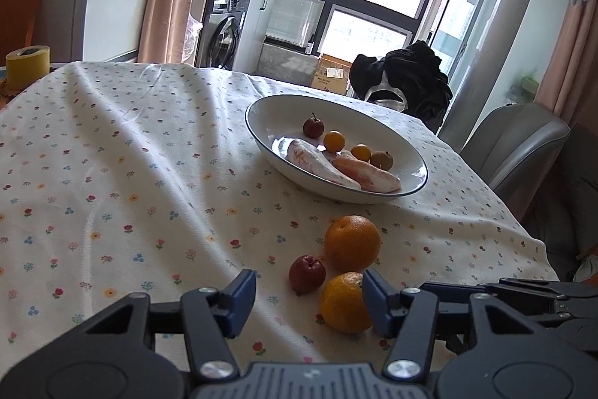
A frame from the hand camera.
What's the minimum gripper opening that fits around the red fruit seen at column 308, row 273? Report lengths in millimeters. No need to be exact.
The estimated width of the red fruit seen at column 308, row 273 is 24 millimeters.
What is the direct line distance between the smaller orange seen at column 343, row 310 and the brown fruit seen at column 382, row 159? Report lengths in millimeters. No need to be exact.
From the smaller orange seen at column 343, row 310 to the brown fruit seen at column 382, row 159 it is 214 millimeters.
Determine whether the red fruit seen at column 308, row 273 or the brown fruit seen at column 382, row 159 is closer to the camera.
Of the two, the red fruit seen at column 308, row 273 and the brown fruit seen at column 382, row 159, the one nearest the camera is the red fruit.
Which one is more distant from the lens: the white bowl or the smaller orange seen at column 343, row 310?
Of the white bowl and the smaller orange seen at column 343, row 310, the one sitting further away is the white bowl.
